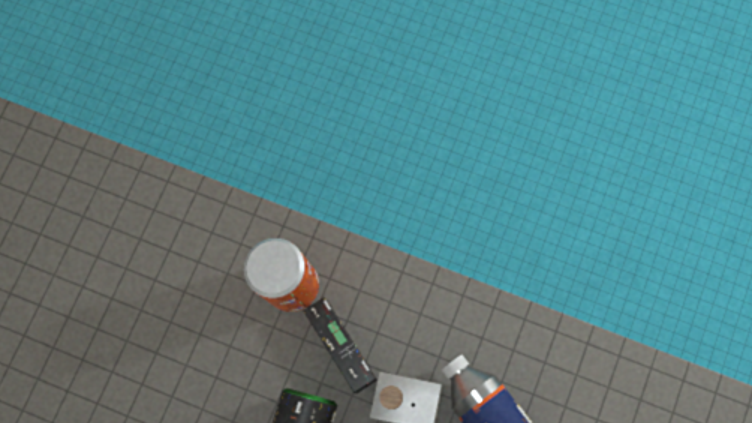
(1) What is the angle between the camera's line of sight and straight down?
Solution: 15°
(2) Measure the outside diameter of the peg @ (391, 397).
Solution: 2.5 centimetres
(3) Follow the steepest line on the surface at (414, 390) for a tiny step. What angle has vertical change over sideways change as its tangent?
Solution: 0°
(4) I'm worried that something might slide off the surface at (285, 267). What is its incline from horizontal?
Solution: 0°
